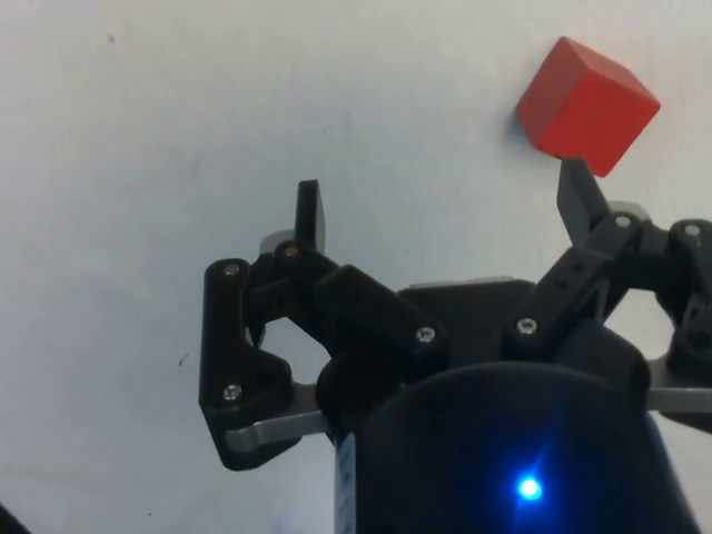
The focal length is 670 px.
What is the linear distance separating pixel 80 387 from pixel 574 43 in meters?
0.431

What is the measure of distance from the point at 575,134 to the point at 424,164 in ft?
0.321

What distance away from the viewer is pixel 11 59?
1.220 feet

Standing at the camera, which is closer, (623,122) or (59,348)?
(623,122)

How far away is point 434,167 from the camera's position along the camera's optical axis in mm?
424

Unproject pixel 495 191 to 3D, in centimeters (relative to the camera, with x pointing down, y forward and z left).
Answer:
(-5.6, 43.8, -8.9)

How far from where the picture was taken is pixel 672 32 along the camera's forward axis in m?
0.377

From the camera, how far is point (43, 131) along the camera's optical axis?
0.399m

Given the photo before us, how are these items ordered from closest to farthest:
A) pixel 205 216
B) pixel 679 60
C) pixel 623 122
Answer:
1. pixel 623 122
2. pixel 679 60
3. pixel 205 216

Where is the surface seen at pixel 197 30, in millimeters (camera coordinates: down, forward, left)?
(-134, 367, 86)

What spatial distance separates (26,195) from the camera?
0.425m

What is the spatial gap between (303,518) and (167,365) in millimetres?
237

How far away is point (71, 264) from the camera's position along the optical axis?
0.460m

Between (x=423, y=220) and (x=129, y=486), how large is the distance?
14.94 inches

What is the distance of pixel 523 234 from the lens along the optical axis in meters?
0.459

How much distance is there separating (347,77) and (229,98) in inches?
2.71

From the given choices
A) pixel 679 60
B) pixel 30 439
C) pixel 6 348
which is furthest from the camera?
pixel 30 439

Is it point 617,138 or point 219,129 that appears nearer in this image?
point 617,138

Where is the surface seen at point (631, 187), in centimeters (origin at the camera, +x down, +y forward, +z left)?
(-5.9, 44.0, -17.6)

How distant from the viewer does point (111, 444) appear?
581 millimetres

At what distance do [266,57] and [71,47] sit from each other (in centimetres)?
10.4

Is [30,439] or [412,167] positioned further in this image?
[30,439]

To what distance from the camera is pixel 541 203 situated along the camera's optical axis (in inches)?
17.49
